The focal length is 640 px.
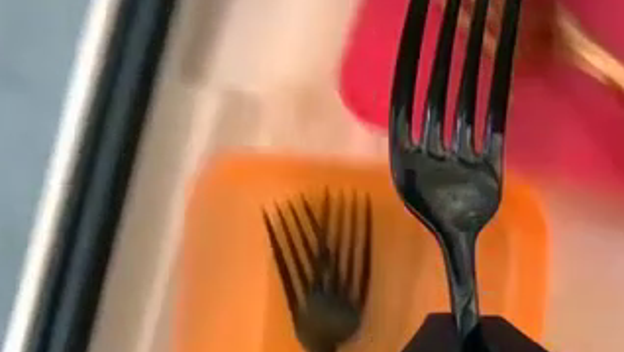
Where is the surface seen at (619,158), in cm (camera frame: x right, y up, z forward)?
(12.9, 0.8, 25.4)

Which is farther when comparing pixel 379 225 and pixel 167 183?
pixel 167 183

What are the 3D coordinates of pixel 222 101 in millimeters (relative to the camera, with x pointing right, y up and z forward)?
(-39, 33, 304)

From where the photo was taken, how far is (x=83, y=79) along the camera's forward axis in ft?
1.021

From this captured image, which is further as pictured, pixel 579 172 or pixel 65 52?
pixel 65 52

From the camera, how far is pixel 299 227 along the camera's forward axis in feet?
0.884

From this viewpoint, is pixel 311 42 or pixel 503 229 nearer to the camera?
pixel 503 229

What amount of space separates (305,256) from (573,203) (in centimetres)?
11.7

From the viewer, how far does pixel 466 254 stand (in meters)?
0.102

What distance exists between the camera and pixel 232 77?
304 millimetres

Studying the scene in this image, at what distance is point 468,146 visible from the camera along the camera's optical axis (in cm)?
10.7

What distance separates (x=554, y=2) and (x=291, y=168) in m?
0.135

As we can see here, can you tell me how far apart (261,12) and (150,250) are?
0.120 m

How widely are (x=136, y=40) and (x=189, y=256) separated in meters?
0.121

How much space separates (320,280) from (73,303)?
0.379 feet

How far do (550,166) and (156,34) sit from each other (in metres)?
0.187

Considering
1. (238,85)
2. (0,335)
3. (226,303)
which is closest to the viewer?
(226,303)

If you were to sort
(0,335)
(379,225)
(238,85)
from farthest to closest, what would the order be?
(0,335) → (238,85) → (379,225)

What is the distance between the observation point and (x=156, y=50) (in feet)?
1.018

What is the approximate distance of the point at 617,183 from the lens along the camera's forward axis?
25.4 centimetres

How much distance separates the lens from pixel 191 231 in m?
0.229

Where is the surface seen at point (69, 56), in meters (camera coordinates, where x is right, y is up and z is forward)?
(-0.454, 0.224, 1.314)

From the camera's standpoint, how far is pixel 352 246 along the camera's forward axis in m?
0.270
